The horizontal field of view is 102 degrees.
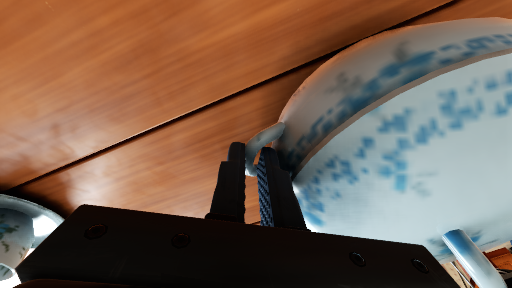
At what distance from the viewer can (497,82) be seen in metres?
0.086

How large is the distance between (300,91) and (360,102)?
5.7cm

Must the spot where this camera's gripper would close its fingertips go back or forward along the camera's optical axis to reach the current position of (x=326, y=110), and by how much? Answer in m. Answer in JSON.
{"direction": "back", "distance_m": 0.034}

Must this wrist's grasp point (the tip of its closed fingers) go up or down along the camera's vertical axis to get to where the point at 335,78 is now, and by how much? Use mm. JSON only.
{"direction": "up", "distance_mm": 47}

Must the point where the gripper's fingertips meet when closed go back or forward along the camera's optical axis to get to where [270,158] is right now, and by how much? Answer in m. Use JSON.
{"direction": "back", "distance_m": 0.019}

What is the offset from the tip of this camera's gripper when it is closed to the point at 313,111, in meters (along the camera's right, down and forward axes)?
(0.038, -0.029, -0.028)

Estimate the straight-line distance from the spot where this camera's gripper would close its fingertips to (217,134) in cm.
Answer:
11.3

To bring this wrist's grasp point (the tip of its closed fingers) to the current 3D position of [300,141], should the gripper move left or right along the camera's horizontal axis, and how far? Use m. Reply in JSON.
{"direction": "right", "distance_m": 0.031}

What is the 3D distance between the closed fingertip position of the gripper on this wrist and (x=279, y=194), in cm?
5.6

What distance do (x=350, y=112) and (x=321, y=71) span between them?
0.169 feet

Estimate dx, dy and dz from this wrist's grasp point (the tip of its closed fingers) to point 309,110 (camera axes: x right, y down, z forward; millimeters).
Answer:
(36, -30, -26)

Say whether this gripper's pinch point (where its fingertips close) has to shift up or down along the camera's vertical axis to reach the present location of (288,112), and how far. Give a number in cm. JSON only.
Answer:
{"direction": "up", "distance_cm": 3.2}

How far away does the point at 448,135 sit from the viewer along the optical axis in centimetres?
9.1

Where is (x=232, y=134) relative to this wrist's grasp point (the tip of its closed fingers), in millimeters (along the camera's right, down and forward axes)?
(-26, -21, 105)

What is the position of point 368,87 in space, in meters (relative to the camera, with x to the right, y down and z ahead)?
(0.058, -0.029, 0.107)

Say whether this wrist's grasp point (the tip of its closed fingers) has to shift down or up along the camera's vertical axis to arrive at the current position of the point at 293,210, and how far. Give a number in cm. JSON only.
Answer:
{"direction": "down", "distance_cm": 2.1}

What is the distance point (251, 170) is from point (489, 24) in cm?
15.3

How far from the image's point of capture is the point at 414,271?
0.061m

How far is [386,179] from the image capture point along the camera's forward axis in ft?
0.335

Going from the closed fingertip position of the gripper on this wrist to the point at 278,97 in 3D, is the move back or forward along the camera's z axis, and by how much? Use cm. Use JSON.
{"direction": "forward", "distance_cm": 7.8}
